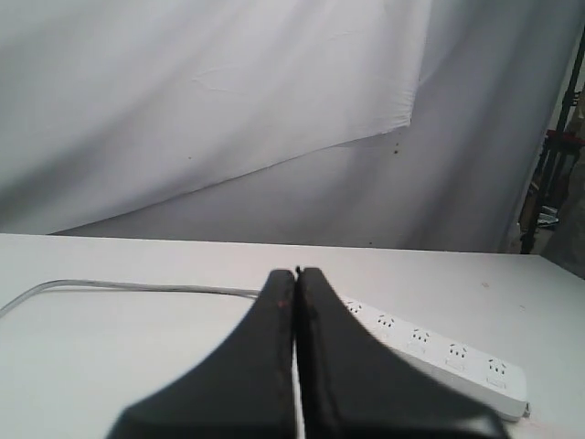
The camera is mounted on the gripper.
Say the depth of the point at (24, 37). (in mm) Answer: roughly 771 mm
What's the depth of the power strip at (439, 358) in this frame in mm? Answer: roughly 510 mm
Tell me if the point at (114, 347) is nearer to the camera than 310 mm. Answer: no
In the actual world, the point at (24, 37) is how far from the power strip at (439, 358) in mm? Answer: roughly 811 mm
